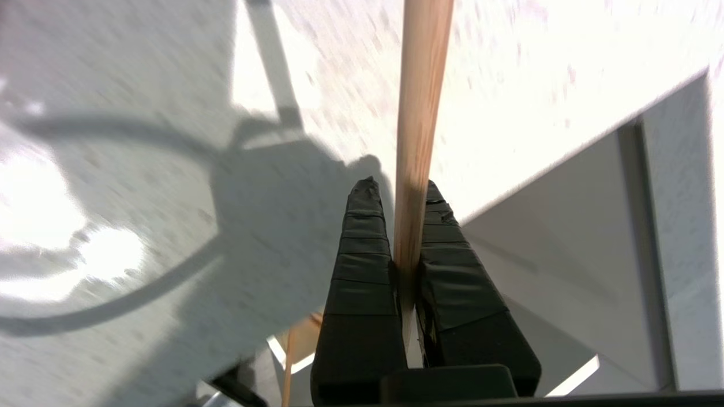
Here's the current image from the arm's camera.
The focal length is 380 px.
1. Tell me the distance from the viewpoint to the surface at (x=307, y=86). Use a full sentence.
The z-distance from the camera to the surface at (x=307, y=86) is 142mm.
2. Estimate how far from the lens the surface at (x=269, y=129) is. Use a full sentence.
The camera sees the surface at (x=269, y=129) at a depth of 142mm.
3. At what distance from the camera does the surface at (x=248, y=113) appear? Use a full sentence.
The z-distance from the camera to the surface at (x=248, y=113) is 138mm.
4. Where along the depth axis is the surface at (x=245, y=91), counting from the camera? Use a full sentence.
The distance from the camera to the surface at (x=245, y=91) comes out to 135mm.
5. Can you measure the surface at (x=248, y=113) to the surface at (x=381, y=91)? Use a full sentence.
The direct distance between the surface at (x=248, y=113) and the surface at (x=381, y=91) works out to 52mm.
